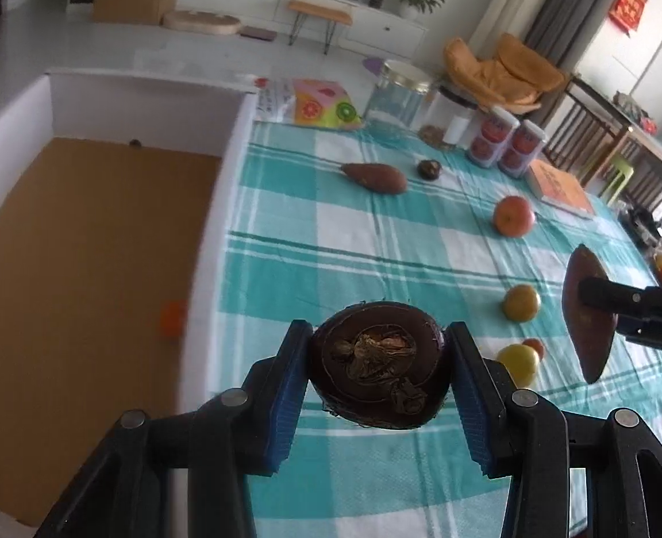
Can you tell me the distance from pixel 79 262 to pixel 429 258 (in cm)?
40.1

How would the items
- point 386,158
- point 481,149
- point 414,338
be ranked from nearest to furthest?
point 414,338 → point 386,158 → point 481,149

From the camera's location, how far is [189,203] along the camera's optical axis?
37.0 cm

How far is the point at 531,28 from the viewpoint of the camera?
2.02 meters

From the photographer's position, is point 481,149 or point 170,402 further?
point 481,149

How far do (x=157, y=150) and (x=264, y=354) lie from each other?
29.7cm

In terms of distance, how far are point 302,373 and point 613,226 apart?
991 millimetres

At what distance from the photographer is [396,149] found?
0.59m

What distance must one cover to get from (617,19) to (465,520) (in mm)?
2926

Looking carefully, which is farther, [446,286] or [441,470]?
[446,286]

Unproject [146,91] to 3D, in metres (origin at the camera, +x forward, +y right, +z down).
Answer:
(0.330, -0.219, -0.194)

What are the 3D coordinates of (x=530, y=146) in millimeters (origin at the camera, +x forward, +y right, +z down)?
(611, 403, -247)

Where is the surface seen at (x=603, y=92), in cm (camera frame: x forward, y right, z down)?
(194.1, 213.5, -138.0)

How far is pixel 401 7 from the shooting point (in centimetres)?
220.5

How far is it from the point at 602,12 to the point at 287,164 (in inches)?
106.87

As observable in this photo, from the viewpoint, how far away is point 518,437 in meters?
0.07

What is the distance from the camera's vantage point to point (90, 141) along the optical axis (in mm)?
372

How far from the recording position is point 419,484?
25.7 centimetres

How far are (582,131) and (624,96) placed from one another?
1.689ft

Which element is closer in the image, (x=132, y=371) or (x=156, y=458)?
(x=156, y=458)

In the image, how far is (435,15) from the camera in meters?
2.30

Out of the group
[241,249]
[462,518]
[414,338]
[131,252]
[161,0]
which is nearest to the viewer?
[414,338]

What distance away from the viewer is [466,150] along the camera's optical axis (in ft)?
2.23
